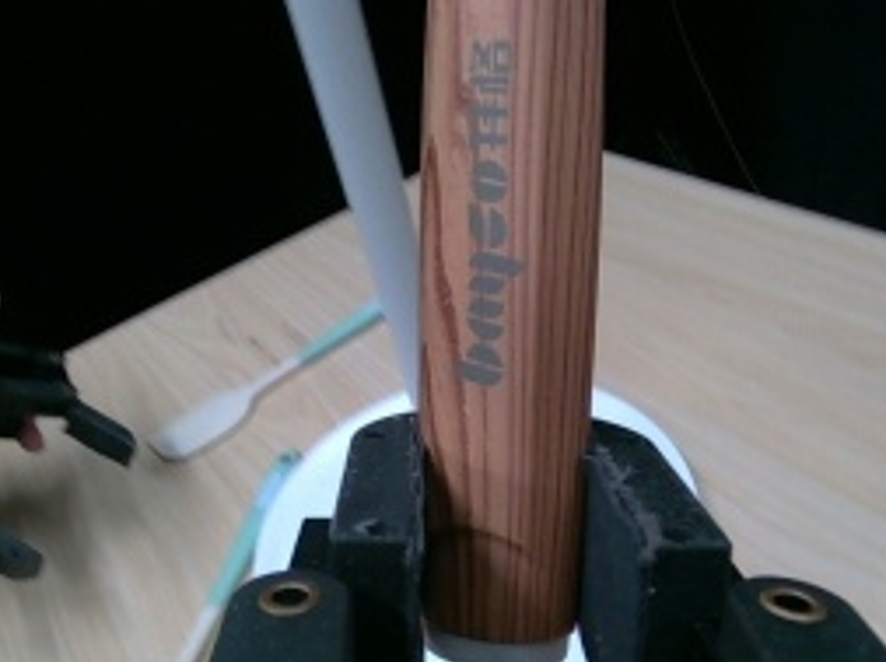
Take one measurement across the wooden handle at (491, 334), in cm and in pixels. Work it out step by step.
Physical size ≈ 2.0 cm
Endpoints: (421, 333), (592, 337)
Size in the image = sqrt((592 - 421)^2 + (337 - 333)^2) = 171 px
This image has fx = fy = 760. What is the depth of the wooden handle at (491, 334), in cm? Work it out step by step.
Depth = focal length * physical size / size in the image = 760 * 2.0 / 171 = 8.9 cm
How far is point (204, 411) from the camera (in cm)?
48.1
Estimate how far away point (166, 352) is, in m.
0.546
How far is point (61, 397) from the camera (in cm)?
39.5
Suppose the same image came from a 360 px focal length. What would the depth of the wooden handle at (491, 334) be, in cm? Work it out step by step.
Depth = focal length * physical size / size in the image = 360 * 2.0 / 171 = 4.2 cm
